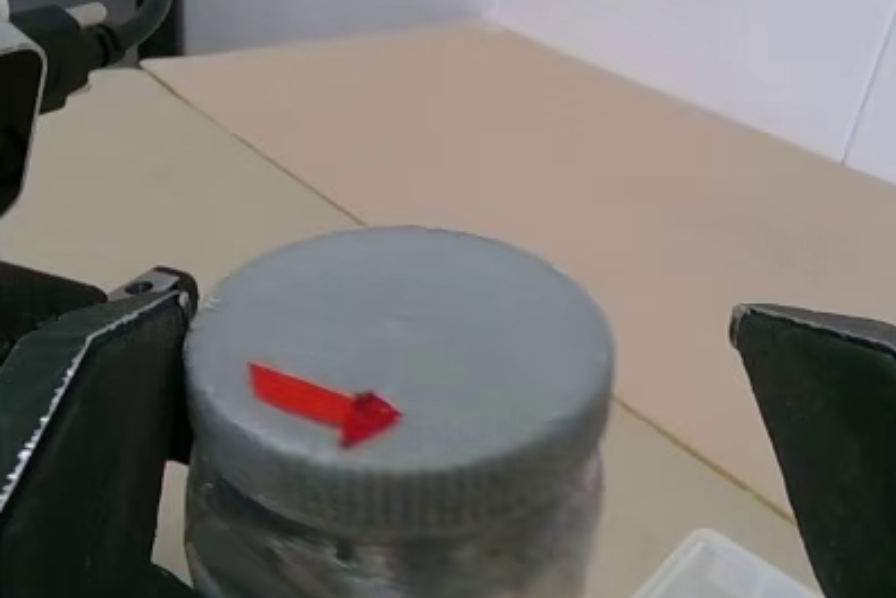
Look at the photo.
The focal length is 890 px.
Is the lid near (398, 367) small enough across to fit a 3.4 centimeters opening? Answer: no
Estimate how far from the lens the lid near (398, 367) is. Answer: 96 millimeters
